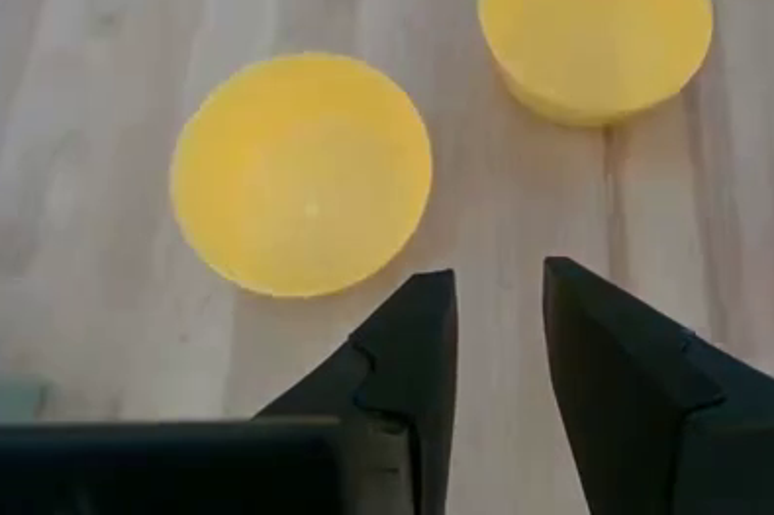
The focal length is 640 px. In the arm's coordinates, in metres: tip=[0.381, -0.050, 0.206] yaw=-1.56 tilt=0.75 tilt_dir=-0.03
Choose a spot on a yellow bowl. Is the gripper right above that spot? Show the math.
Yellow bowl: pixel (300, 161)
Where the gripper would land: (441, 382)
Offset right in the image ≈ -0.074 m
Offset up in the image ≈ 0.110 m
Image right, in the arm's axes = (cos(yaw), sin(yaw)) = (cos(-1.56), sin(-1.56)) = (0.011, -1.000)
Image up, in the arm's axes = (-sin(yaw), cos(yaw)) = (1.000, 0.011)
Move = offset right × image right + offset up × image up = -0.074 × (0.011, -1.000) + 0.110 × (1.000, 0.011) = (0.109, 0.075) m
New position = tip + move = (0.381, -0.050) + (0.109, 0.075) = (0.490, 0.025) m
Length of the move = √(0.109² + 0.075²) = 0.132 m
Lined up (within 0.02 m)? 0.132 ≥ 0.02, so no
